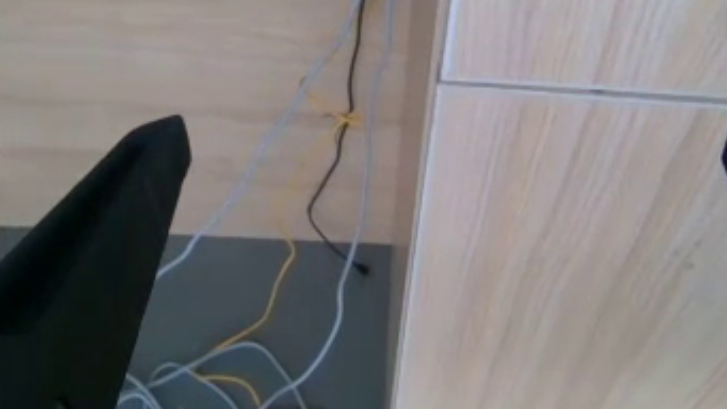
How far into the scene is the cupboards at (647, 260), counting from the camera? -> 20.1 inches
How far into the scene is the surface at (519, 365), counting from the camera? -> 25.6 inches
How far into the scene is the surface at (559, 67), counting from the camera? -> 14.8 inches
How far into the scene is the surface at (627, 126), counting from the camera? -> 16.0 inches
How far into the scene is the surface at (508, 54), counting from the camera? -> 14.7 inches
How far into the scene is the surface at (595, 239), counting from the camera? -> 19.4 inches
